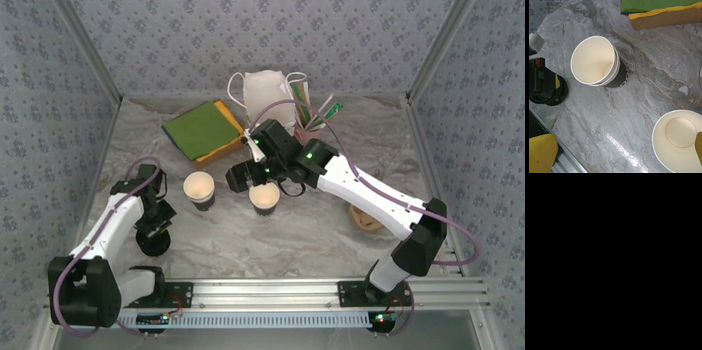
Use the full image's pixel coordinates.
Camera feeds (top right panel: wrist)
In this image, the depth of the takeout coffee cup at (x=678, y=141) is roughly 11.5 inches.
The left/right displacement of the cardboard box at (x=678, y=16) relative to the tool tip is 4.6 inches to the right.
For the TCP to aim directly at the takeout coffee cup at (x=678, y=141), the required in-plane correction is 4.4 inches to the right and 6.1 inches down.
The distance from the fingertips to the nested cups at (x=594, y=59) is 9.6 inches.
